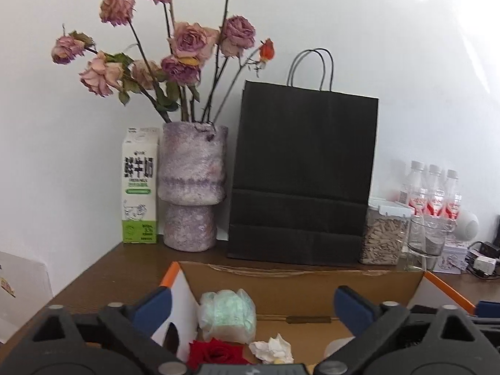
Give me the width of the black paper bag at <302, 174>, please. No need to be exact.
Approx. 250 millimeters.

Is the open cardboard box at <300, 284> farther from the camera than the milk carton at <140, 185>, or is it the other way around?
The milk carton.

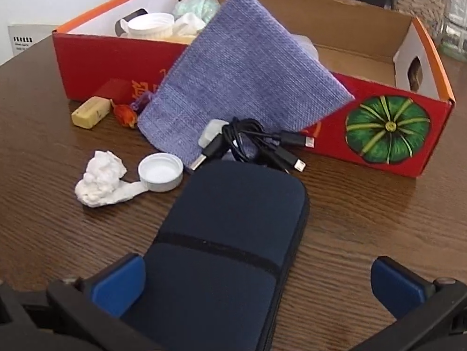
Is the white cap at <161, 171> farther from the camera than the yellow eraser at <90, 114>, or is it the other way around?
The yellow eraser.

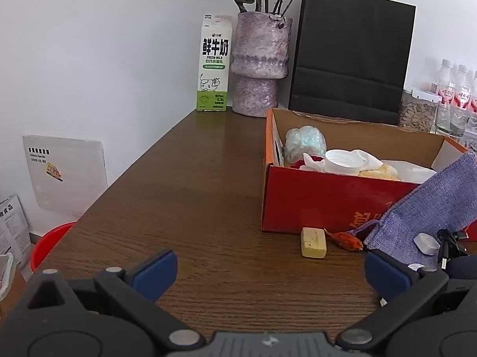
Is the milk carton at <214, 63> farther from the camera than the purple cloth at <444, 207>, or is it the other way around?
The milk carton.

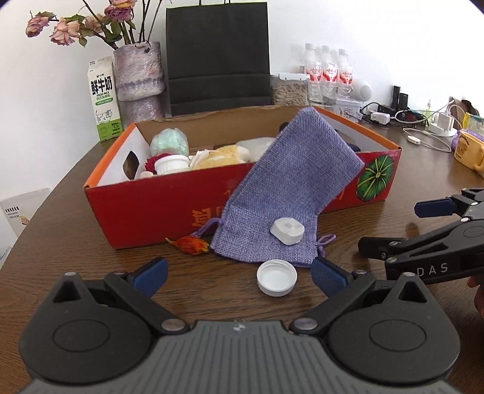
Is the white bottle cap at <276, 277> farther from the camera than the black paper bag at <217, 57>, or is it the other way around?
The black paper bag.

